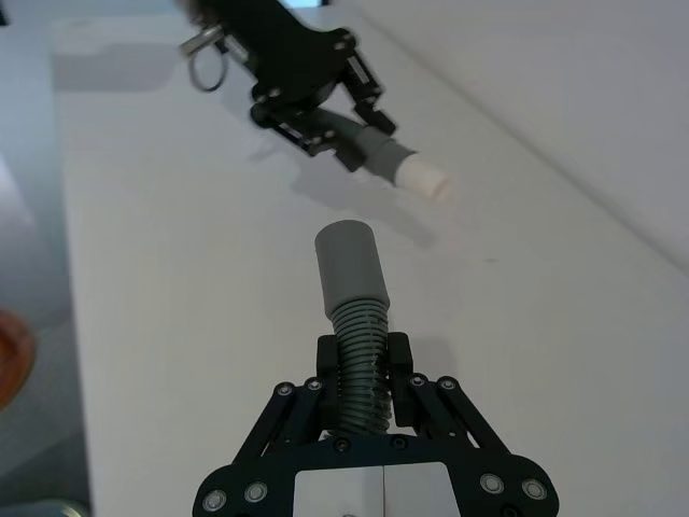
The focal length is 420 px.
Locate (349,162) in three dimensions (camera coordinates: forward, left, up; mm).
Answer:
(273, -2, 62)

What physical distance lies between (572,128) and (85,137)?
0.504m

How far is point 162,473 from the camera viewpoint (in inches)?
8.84

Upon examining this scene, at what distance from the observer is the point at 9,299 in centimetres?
106.9

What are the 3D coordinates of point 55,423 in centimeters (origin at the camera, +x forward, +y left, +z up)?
(88.6, 61.6, -35.0)

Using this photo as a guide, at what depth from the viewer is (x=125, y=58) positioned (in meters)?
0.502

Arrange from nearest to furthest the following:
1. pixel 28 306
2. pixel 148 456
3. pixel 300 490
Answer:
pixel 300 490, pixel 148 456, pixel 28 306

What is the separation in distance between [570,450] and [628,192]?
0.302 metres

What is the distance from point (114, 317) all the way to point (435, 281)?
0.775 ft

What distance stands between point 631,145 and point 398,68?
0.313 metres

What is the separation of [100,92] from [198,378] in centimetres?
36.1

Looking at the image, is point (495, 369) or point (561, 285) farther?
point (561, 285)

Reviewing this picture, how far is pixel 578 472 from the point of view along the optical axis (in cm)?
25.2

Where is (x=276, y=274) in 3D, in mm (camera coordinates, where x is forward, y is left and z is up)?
(323, 54, -12)

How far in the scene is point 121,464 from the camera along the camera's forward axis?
0.225 m

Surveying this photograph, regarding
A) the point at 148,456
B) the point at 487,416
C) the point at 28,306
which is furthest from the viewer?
the point at 28,306

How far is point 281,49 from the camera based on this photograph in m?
0.261

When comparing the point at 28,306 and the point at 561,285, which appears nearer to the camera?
the point at 561,285

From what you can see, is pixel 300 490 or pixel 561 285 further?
pixel 561 285

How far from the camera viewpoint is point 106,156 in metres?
0.387

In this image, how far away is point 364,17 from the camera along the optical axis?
70.2 centimetres

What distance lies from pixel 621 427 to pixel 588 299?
10.7cm

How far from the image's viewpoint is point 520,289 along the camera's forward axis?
34.8cm
